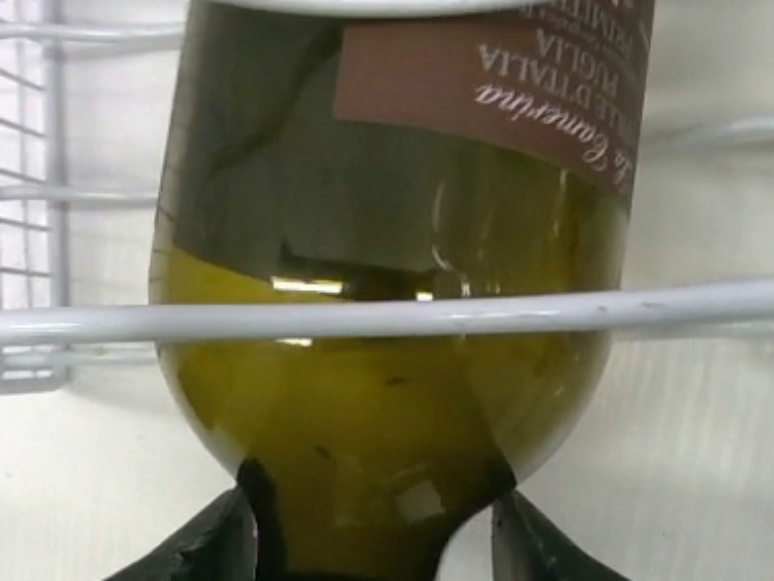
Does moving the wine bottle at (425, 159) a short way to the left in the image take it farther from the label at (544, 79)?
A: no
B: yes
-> B: yes
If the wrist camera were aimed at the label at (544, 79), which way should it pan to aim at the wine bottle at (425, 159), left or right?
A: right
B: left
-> B: left
